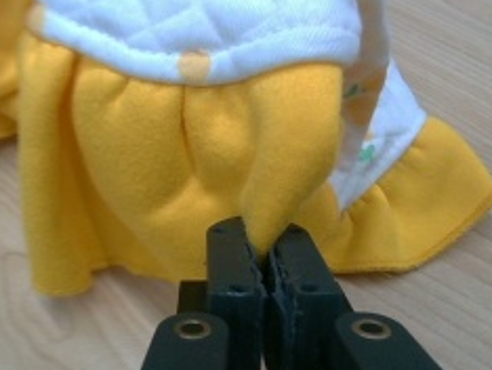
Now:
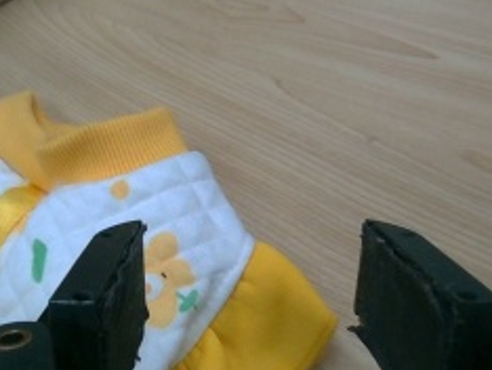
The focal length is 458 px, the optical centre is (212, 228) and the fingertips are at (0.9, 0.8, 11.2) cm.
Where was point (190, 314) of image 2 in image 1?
[366, 165]
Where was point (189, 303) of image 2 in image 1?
[366, 155]
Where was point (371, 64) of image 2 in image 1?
out of view
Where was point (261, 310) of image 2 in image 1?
[428, 174]
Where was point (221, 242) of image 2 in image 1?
[397, 109]
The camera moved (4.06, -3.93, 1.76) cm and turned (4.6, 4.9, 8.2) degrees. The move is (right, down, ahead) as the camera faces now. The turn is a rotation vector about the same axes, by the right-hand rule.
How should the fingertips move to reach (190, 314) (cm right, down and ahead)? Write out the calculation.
Match in image 1: (366, 165)
Lens distortion: small
Corrected for the turn = (366, 165) rotated by (-4.6, -4.9, -8.2) degrees = (315, 185)
Shift in y = 185 − 314 = -129 px
Pixels from centre = 185 − 228 = -43 px
Depth = (focal length × move down − pixels from centre × move ahead) ÷ shift = (458 × (-3.93) − (-43) × 1.76) ÷ (-129) = (-1799.94 − (-75.68)) ÷ (-129) = -1724.26 ÷ (-129) = 13.4 cm
Right of the camera = (x − centre x) × depth ÷ focal length = (190 − 212) × 13.4 ÷ 458 = -0.6 cm
Down from the camera = (y − centre y) × depth ÷ focal length = (314 − 228) × 13.4 ÷ 458 = 2.5 cm
From the fingertips = (right, down, depth) − fingertips = (-0.6, 2.5, 13.4) − (0.9, 0.8, 11.2) = (-1.5, 1.7, 2.2) cm
Would the fingertips close on that exact spot? no
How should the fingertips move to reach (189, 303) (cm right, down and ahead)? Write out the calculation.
Match in image 1: (366, 155)
Lens distortion: small
Corrected for the turn = (366, 155) rotated by (-4.6, -4.9, -8.2) degrees = (313, 176)
Shift in y = 176 − 303 = -127 px
Pixels from centre = 176 − 228 = -52 px
Depth = (focal length × move down − pixels from centre × move ahead) ÷ shift = (458 × (-3.93) − (-52) × 1.76) ÷ (-127) = (-1799.94 − (-91.52)) ÷ (-127) = -1708.42 ÷ (-127) = 13.5 cm
Right of the camera = (x − centre x) × depth ÷ focal length = (189 − 212) × 13.5 ÷ 458 = -0.7 cm
Down from the camera = (y − centre y) × depth ÷ focal length = (303 − 228) × 13.5 ÷ 458 = 2.2 cm
From the fingertips = (right, down, depth) − fingertips = (-0.7, 2.2, 13.5) − (0.9, 0.8, 11.2) = (-1.6, 1.4, 2.3) cm
Would the fingertips close on that exact spot? no
